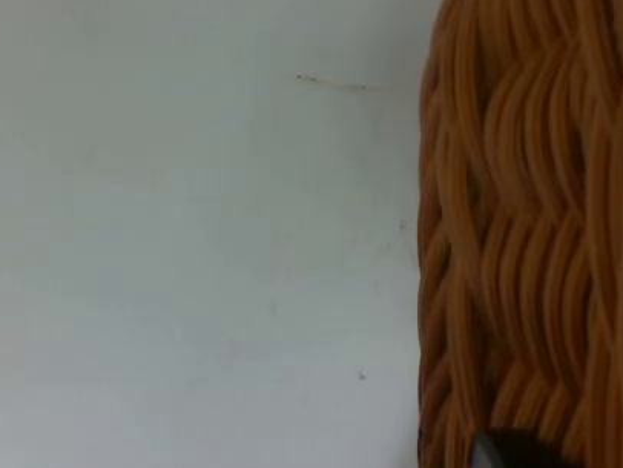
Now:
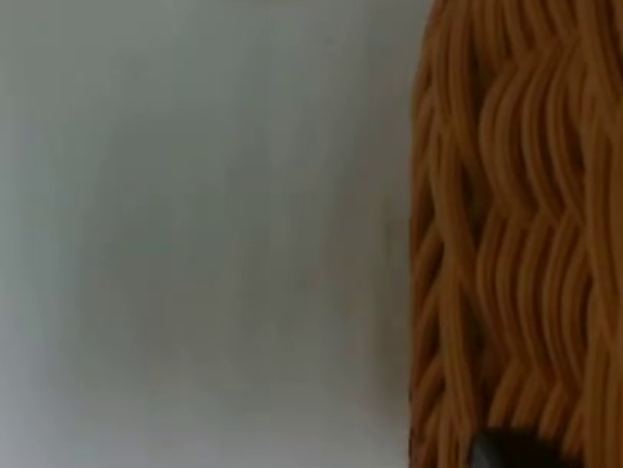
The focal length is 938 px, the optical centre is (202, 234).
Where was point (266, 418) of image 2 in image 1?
[324, 324]
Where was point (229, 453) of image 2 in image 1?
[302, 339]
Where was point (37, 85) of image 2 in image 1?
[227, 125]
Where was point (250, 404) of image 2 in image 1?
[317, 315]
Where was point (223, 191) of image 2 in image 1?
[314, 195]
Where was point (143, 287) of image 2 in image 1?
[267, 239]
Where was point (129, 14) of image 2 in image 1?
[276, 96]
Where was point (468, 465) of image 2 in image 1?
on the gripper
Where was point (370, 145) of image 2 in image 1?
[397, 184]
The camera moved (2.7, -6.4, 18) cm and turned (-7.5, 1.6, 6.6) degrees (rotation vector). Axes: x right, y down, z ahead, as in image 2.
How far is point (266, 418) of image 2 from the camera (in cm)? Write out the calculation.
In image 1: (324, 324)
Lens distortion: small
With the camera's turn undone = (324, 324) rotated by (7.5, -1.6, -6.6) degrees = (300, 188)
Parallax in y = 188 − 418 = -230 px
Pixels from centre = 188 − 234 = -46 px
Depth = (focal length × move down − pixels from centre × move ahead) / parallax = (938 × (-6.4) − (-46) × 18) / (-230) = (-6003.2 − (-828)) / (-230) = -5175.2 / (-230) = 22.5 cm
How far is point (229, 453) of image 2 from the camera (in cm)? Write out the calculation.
In image 1: (302, 339)
Lens distortion: small
With the camera's turn undone = (302, 339) rotated by (7.5, -1.6, -6.6) degrees = (279, 205)
Parallax in y = 205 − 453 = -248 px
Pixels from centre = 205 − 234 = -29 px
Depth = (focal length × move down − pixels from centre × move ahead) / parallax = (938 × (-6.4) − (-29) × 18) / (-248) = (-6003.2 − (-522)) / (-248) = -5481.2 / (-248) = 22.1 cm
